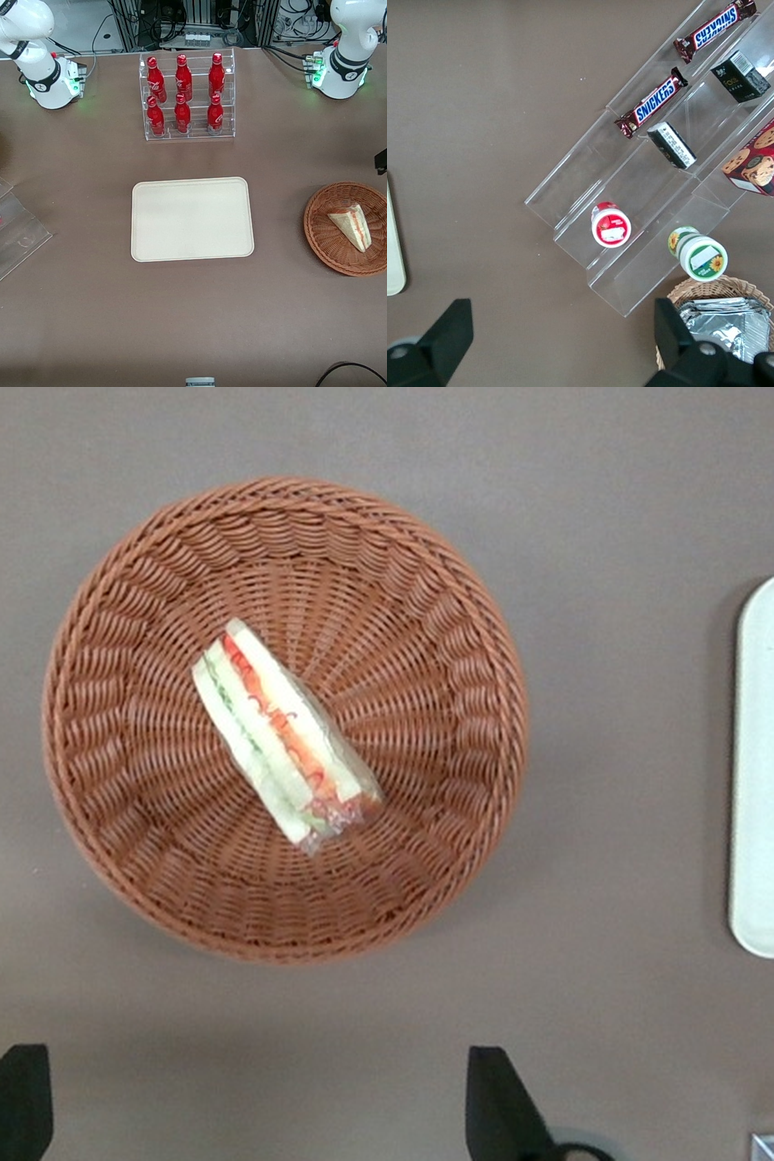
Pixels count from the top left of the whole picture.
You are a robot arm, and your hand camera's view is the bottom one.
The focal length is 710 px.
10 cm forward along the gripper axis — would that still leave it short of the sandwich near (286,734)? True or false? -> True
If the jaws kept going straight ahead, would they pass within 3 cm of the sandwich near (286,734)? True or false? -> False
